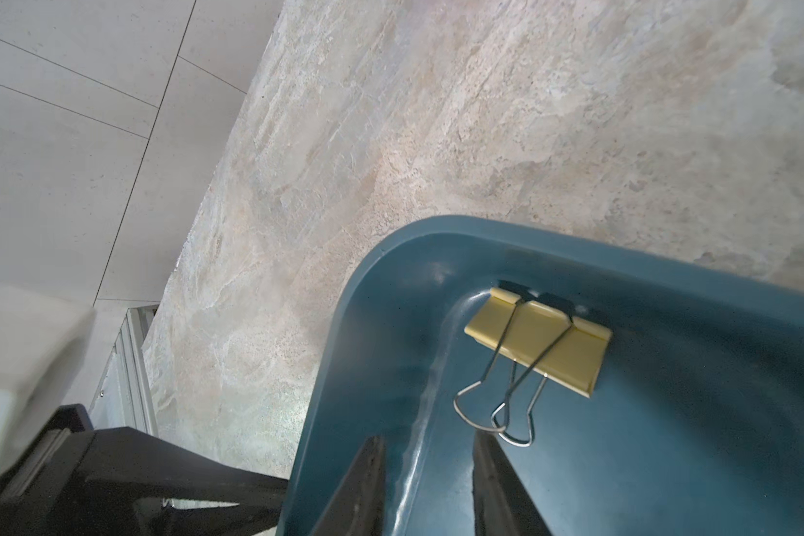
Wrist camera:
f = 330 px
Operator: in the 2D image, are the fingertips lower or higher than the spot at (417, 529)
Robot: The fingertips are higher in the 2D image.
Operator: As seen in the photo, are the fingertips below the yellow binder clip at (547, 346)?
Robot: Yes.
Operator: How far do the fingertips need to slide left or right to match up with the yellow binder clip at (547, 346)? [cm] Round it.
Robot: The sideways correction needed to align the end effector with the yellow binder clip at (547, 346) is 4 cm to the right.
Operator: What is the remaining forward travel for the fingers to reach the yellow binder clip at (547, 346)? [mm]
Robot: The axial distance from the jaws to the yellow binder clip at (547, 346) is 36 mm.
